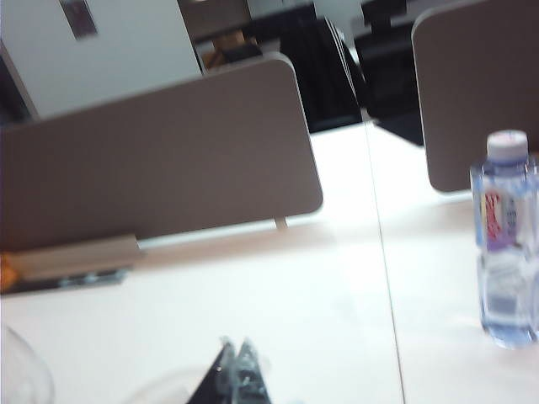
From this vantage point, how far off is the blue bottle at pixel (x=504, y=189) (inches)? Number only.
13
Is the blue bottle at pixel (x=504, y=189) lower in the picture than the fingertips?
no
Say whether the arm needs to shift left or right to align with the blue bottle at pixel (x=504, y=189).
right
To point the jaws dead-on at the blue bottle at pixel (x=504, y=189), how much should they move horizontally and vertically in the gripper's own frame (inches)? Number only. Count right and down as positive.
(8, 4)
